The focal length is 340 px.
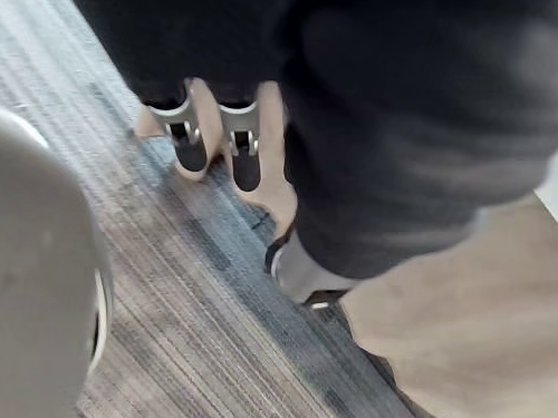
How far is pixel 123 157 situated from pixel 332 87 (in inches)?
22.45

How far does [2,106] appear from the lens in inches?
20.30

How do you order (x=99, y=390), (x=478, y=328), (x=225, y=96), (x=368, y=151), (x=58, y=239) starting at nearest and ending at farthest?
(x=368, y=151) → (x=225, y=96) → (x=58, y=239) → (x=478, y=328) → (x=99, y=390)

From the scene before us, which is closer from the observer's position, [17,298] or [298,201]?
[298,201]

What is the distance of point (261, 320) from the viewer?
0.590 m

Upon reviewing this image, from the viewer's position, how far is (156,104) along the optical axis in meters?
0.122

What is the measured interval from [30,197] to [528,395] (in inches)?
15.64

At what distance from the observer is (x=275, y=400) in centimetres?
56.9

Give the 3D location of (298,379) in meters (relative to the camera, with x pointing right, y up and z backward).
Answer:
(0.036, -0.309, -0.591)

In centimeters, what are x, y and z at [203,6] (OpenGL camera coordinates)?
(-1.5, 4.0, -6.8)

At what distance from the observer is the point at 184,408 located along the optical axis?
51.8 centimetres

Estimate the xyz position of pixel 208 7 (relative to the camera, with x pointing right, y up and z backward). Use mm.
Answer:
(-14, 39, -68)

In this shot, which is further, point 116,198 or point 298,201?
point 116,198

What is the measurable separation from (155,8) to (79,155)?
551 mm

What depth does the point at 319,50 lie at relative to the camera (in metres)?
0.061

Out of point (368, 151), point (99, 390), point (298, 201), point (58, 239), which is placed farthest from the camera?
point (99, 390)

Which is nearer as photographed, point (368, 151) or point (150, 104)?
point (368, 151)

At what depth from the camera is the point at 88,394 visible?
0.478m

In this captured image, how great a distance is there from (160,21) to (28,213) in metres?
0.118

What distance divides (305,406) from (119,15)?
0.651 meters

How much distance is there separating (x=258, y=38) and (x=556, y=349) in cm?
31.3

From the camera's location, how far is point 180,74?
3.57 inches

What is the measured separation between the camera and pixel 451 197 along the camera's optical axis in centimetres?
6.5
